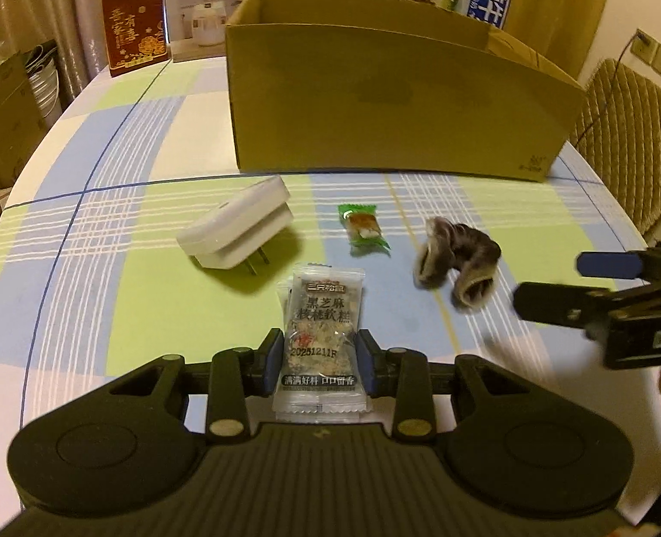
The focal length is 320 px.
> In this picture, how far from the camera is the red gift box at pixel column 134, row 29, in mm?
~331 mm
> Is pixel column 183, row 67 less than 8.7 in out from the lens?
Nope
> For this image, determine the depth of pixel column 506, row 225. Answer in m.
~0.264 m
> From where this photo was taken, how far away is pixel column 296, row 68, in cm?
~18.9 cm
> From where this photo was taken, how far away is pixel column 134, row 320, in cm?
~17.7 cm
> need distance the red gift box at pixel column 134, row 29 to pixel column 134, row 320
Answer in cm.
~48.2 cm
